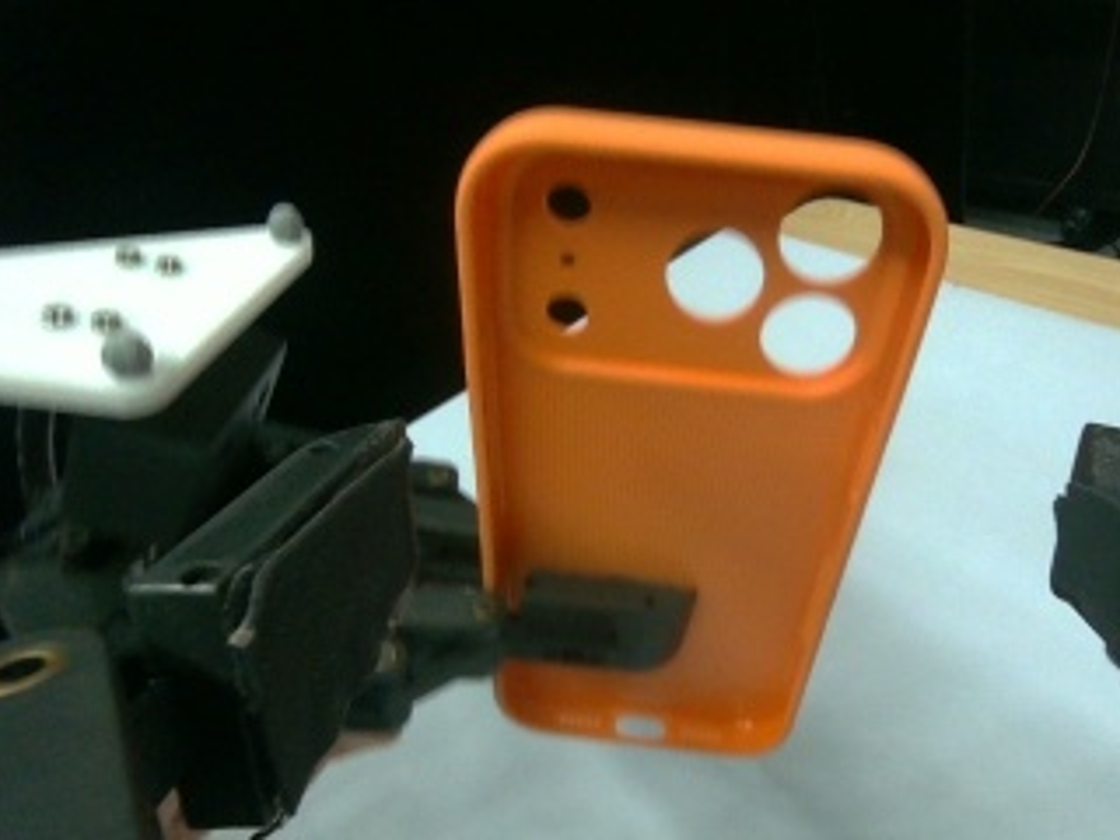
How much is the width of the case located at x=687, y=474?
To grasp the case located at x=687, y=474, the gripper must open about 7.7cm.
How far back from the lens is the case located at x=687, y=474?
Relative to the camera, the case located at x=687, y=474 sits at a depth of 15.1cm.
